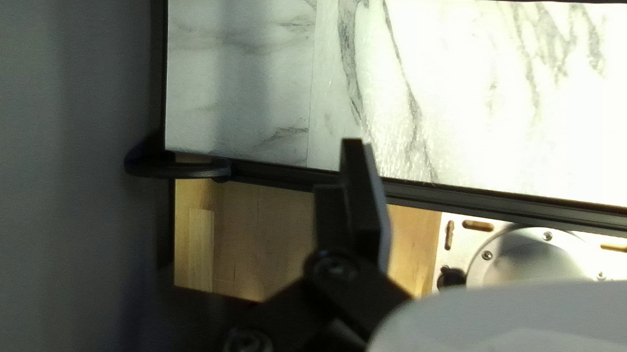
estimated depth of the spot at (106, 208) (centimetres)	55.3
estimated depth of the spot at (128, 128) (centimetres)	57.0
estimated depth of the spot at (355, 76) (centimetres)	52.6
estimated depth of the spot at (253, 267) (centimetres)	60.8
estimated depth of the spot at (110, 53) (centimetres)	52.1
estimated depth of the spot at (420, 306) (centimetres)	7.8
